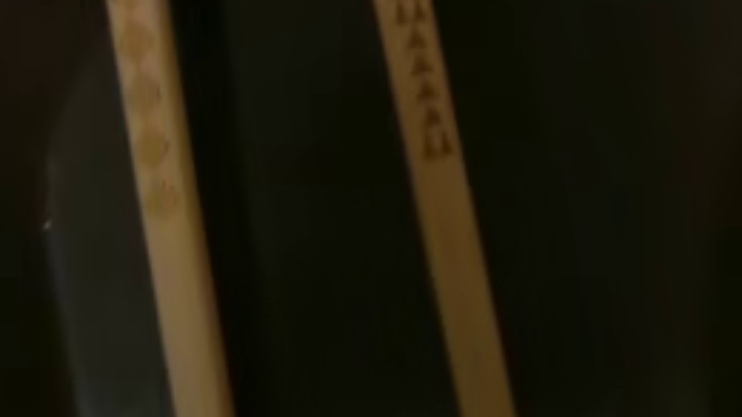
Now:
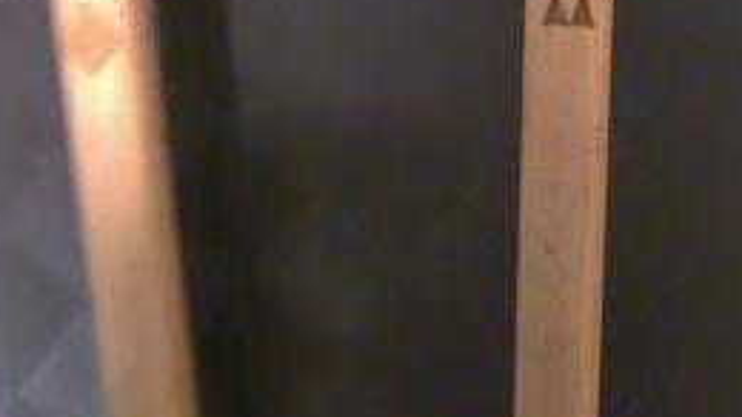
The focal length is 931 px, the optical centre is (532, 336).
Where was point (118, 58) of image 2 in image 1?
[178, 210]
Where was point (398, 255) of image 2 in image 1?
[372, 327]
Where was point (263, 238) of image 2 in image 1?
[278, 322]
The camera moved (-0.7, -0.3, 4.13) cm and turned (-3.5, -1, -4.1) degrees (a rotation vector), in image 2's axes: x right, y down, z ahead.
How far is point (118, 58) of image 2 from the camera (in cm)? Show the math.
In image 1: (178, 210)
Lens distortion: small
Without the rotation = (178, 210) rotated by (3.5, 1, 4.1) degrees = (205, 128)
Parallax in x = 205 - 118 = 87 px
Pixels from centre = 205 - 532 = -327 px
Depth = (focal length * move right - pixels from centre * move ahead) / parallax = (931 * (-0.7) - (-327) * 4.13) / 87 = (-651.7 - (-1350.51)) / 87 = 698.81 / 87 = 8.0 cm
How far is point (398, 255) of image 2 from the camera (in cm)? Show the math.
In image 1: (372, 327)
Lens distortion: small
Without the rotation = (372, 327) rotated by (3.5, 1, 4.1) degrees = (391, 259)
Parallax in x = 391 - 398 = -7 px, too small to triangulate
Depth: about 9.5 cm
